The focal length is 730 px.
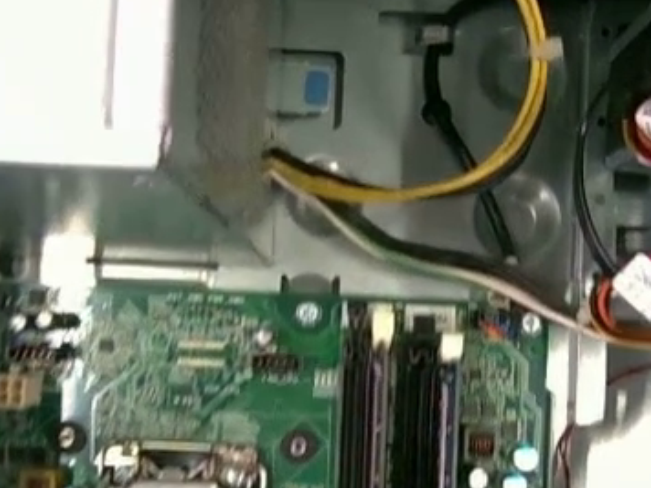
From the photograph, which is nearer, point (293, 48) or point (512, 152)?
point (512, 152)

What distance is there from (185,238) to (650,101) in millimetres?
123

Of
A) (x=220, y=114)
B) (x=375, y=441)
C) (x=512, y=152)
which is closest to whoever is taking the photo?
(x=220, y=114)

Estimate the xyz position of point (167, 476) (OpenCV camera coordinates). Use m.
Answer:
(-0.051, 0.074, 0.227)

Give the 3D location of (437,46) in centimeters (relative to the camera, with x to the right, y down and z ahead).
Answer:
(3.9, -6.7, 25.6)

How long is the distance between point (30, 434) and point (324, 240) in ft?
0.379

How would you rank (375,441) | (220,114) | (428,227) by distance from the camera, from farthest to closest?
(428,227), (375,441), (220,114)

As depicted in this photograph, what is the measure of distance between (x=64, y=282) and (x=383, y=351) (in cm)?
10.7

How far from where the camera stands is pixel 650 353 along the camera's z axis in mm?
245

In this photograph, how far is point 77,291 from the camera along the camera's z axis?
0.784 ft

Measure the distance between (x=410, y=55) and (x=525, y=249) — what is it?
0.255 feet

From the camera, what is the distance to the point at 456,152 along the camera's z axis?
253mm

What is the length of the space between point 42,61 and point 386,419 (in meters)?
0.159

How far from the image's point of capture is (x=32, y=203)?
0.439 ft

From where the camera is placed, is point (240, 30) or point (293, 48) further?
point (293, 48)

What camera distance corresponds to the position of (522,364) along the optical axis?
0.233m

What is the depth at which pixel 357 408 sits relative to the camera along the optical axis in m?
0.227

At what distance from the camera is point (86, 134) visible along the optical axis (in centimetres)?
9.8

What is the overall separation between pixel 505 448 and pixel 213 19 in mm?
162

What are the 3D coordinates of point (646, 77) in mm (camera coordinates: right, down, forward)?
(82, -42, 187)

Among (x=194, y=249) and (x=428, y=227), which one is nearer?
(x=194, y=249)

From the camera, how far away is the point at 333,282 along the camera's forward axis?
246 mm

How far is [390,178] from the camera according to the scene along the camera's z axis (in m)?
0.253
